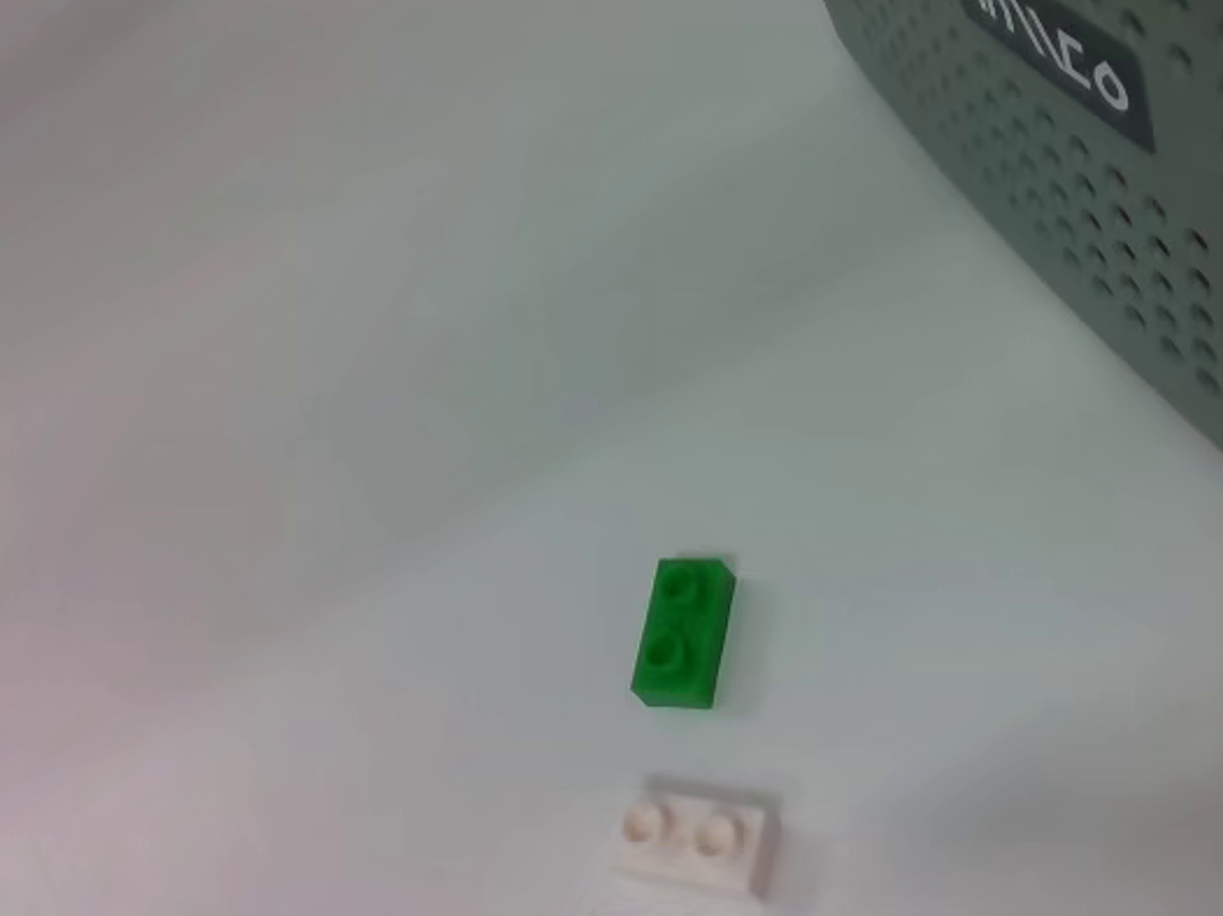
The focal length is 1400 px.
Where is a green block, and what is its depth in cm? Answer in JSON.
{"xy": [684, 631], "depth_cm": 30.3}
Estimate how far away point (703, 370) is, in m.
0.353
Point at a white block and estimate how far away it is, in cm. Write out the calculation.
Position in the image: (694, 840)
Edge pixels: (622, 827), (778, 851)
Size in the image = √((778 - 622)² + (851 - 827)²) = 158 px
True size ≈ 3.1 cm
Depth = focal length × true size / size in the image = 1400 × 3.1 / 158 = 27.5 cm
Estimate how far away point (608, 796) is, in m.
0.298
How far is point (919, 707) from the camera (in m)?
0.285
